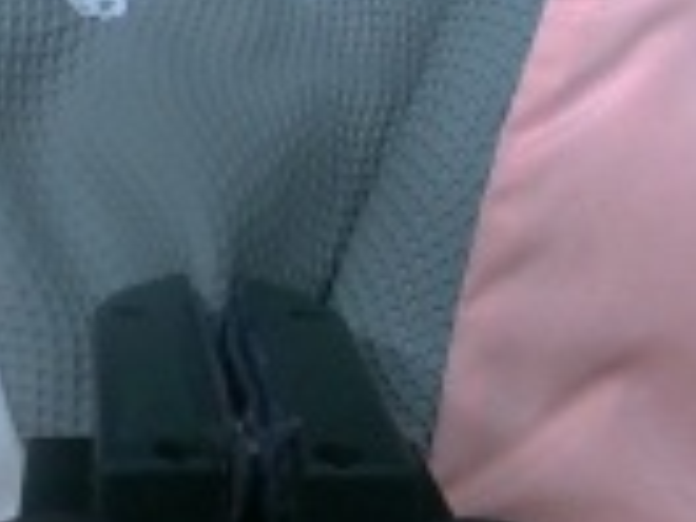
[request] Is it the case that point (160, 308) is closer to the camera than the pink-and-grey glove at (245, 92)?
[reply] yes
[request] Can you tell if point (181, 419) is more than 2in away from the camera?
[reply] yes
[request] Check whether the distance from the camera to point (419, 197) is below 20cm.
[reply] yes
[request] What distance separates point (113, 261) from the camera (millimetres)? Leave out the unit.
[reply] 129
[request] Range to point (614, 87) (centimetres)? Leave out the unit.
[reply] 14.7
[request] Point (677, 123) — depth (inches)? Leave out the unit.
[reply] 5.8
